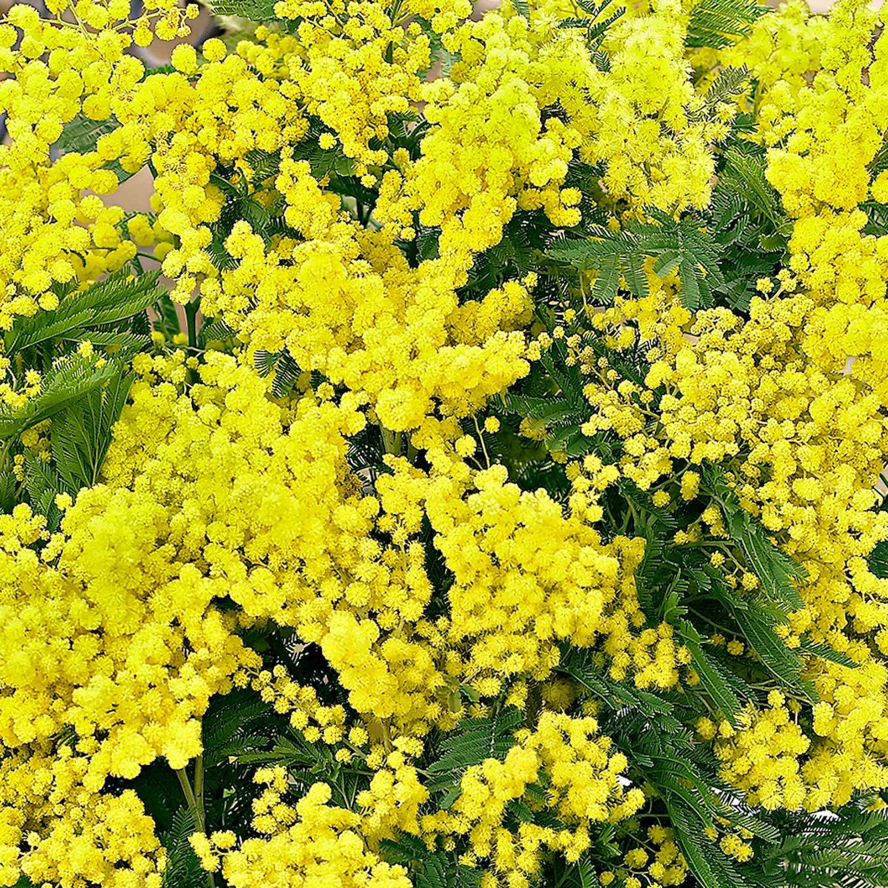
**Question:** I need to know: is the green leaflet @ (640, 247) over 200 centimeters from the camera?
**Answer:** No.

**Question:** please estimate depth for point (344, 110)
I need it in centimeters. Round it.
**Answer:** 89 centimeters.

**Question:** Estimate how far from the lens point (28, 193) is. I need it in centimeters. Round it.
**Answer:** 90 centimeters.

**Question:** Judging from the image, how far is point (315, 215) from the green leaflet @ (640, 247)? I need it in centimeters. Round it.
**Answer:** 16 centimeters.

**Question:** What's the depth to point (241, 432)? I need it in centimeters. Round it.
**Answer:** 85 centimeters.

